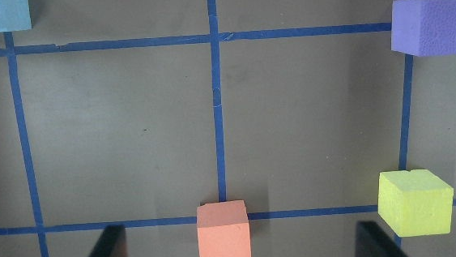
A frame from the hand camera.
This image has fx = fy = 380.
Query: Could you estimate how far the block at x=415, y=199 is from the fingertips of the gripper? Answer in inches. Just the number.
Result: 14.0
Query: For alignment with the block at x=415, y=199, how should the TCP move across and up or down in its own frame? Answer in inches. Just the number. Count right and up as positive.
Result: 8.7, -3.6
